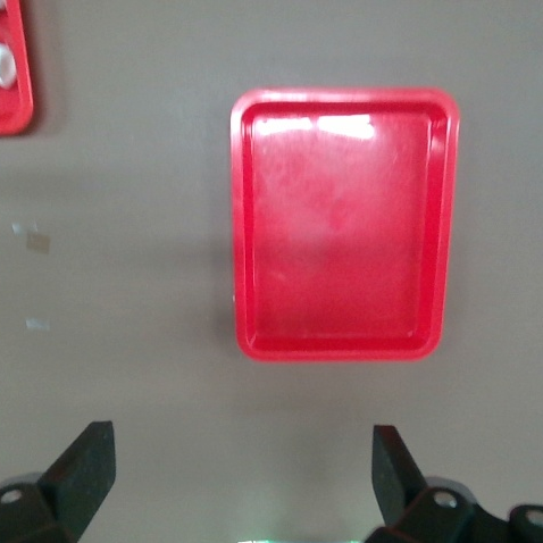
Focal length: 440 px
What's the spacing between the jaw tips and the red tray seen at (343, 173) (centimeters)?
43.4
